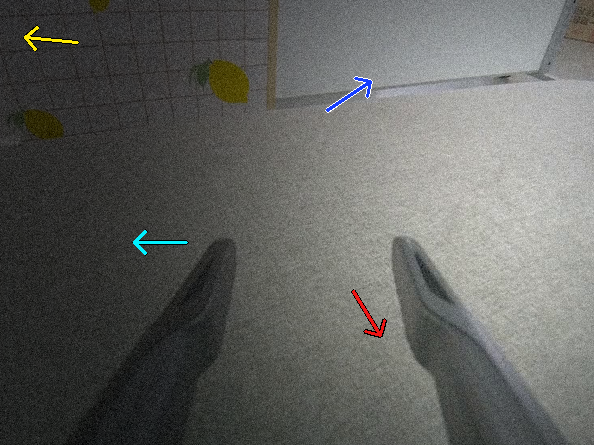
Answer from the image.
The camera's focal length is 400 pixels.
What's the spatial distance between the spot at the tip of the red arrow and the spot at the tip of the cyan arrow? 10.7 cm
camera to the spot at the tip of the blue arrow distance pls 116.9 cm
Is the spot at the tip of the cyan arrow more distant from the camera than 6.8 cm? yes
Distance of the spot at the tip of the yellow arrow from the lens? 60.3 cm
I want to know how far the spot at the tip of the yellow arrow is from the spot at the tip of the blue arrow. 86.8 cm
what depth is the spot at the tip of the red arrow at 13.8 cm
